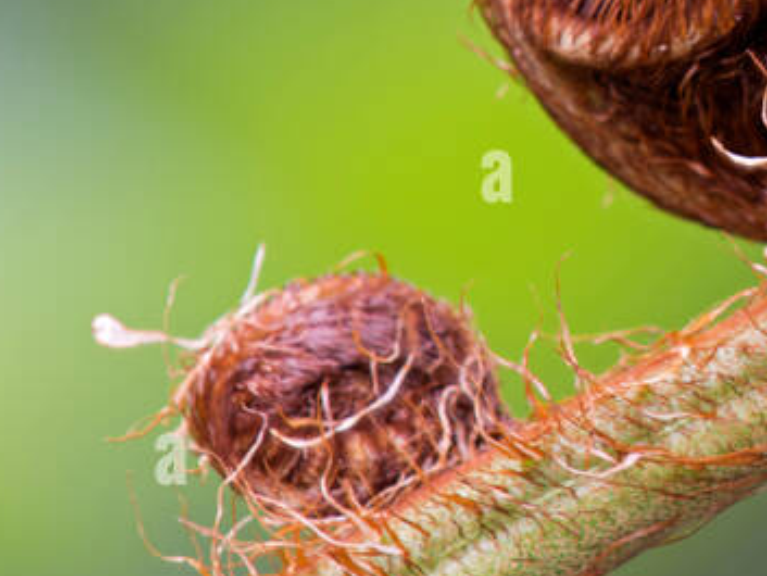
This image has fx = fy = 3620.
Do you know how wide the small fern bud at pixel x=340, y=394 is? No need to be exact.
Just about 19 mm.
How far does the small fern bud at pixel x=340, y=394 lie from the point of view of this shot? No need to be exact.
Roughly 214 mm.
